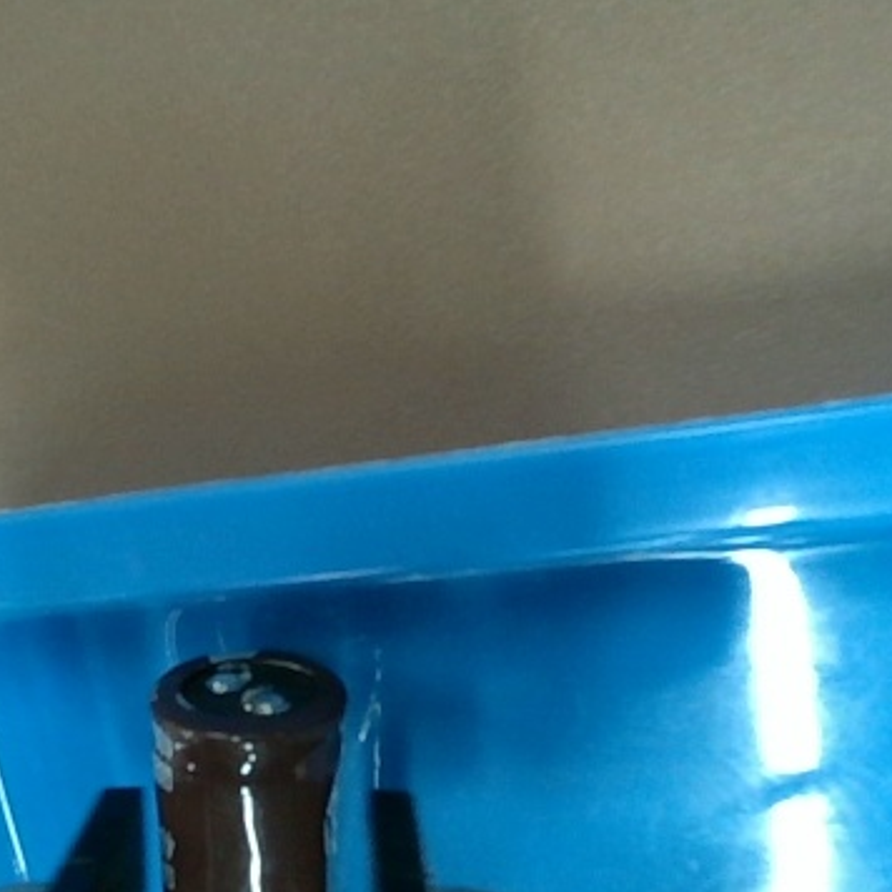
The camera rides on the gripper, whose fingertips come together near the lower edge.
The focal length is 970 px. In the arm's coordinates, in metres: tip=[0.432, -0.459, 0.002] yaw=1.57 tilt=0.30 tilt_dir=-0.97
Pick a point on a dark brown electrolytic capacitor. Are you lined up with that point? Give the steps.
Dark brown electrolytic capacitor: pixel (244, 878)
Spot straight below the gripper: (252, 879)
Offset right in the image ≈ 0.006 m
Offset up in the image ≈ 0.016 m
Image right, in the arm's axes = (cos(yaw), sin(yaw)) = (cos(1.57), sin(1.57)) = (0.001, 1.000)
Image up, in the arm's axes = (-sin(yaw), cos(yaw)) = (-1.000, 0.001)
Move = offset right × image right + offset up × image up = 0.006 × (0.001, 1.000) + 0.016 × (-1.000, 0.001) = (-0.016, 0.006) m
Target = tip + move = (0.432, -0.459) + (-0.016, 0.006) = (0.416, -0.453) m
Length of the move = √((-0.016)² + 0.006²) = 0.017 m
Lined up (within 0.02 m)? 0.017 < 0.02, so yes
